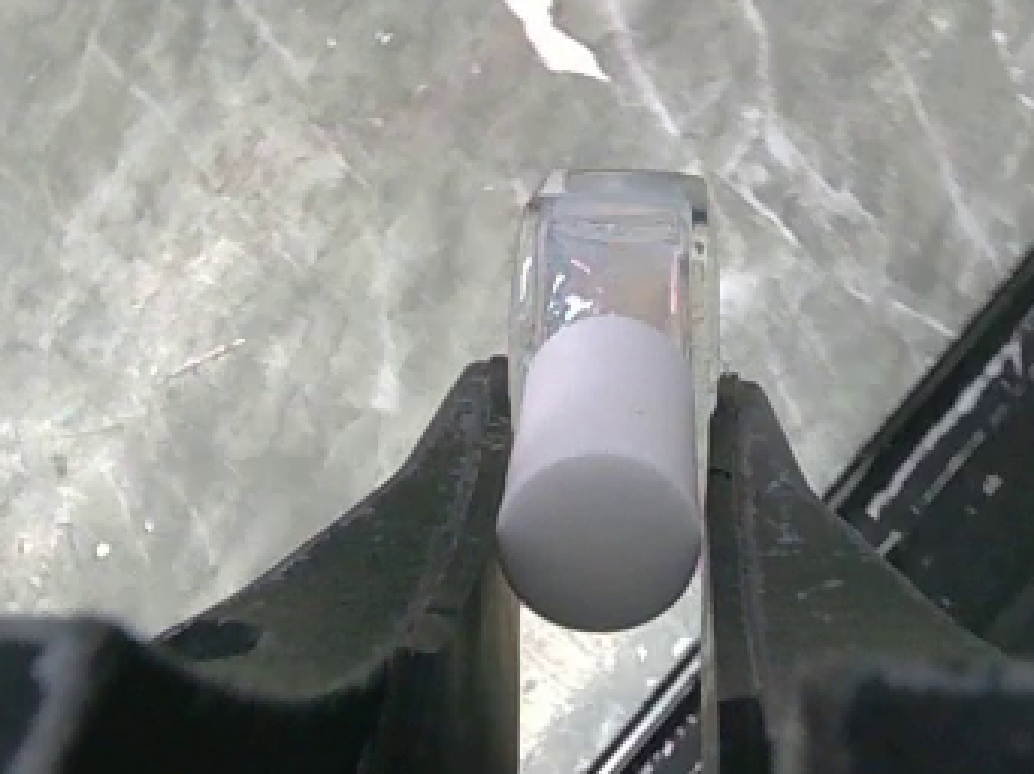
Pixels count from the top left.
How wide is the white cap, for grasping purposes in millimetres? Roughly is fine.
15 millimetres
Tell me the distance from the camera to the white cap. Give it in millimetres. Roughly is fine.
98 millimetres
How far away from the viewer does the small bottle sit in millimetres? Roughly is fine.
127 millimetres
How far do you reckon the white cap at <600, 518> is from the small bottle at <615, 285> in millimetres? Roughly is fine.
34 millimetres
